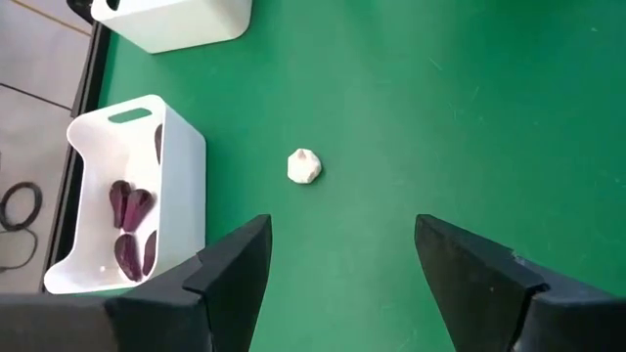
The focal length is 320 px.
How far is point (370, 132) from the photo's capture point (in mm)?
337

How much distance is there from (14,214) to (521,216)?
240.5cm

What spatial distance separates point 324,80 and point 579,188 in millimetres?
269

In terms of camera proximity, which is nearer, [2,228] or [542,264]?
[542,264]

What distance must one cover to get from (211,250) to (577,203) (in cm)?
31.0

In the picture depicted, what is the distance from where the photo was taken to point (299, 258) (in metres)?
0.325

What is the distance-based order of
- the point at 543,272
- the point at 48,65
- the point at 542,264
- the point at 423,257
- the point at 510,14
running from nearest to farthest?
the point at 543,272, the point at 423,257, the point at 542,264, the point at 510,14, the point at 48,65

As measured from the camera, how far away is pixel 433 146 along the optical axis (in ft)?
1.029

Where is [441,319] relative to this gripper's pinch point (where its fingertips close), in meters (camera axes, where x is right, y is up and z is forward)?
(0.099, -0.103, 0.163)

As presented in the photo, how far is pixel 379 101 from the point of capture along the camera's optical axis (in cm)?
34.4

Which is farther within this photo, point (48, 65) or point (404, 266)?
point (48, 65)

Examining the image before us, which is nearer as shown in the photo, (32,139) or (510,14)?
(510,14)

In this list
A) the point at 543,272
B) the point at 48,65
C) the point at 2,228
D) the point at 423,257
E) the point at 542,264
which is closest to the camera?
the point at 543,272

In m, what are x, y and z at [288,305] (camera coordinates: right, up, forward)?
(-0.028, -0.126, 0.316)

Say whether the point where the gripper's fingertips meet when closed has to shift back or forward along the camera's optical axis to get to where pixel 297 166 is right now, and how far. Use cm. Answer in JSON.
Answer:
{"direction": "forward", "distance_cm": 21.4}

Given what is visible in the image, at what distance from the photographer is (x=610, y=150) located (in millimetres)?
267

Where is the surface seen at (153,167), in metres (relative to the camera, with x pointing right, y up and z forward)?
(-0.211, 0.015, 0.410)

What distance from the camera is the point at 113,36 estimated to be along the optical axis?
1.677 feet

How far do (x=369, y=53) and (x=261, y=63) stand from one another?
13.8cm

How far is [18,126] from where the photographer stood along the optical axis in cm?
198.1

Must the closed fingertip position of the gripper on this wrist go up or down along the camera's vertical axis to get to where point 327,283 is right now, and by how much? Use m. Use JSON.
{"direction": "down", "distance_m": 0.083}

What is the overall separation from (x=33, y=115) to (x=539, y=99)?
8.566 ft

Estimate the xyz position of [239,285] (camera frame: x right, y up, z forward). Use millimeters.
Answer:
(-18, -25, 74)

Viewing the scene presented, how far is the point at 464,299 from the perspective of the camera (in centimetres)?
7.9

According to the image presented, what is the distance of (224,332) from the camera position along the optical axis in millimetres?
67

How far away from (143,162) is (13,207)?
2035 millimetres

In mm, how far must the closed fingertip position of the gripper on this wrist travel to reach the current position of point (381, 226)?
208
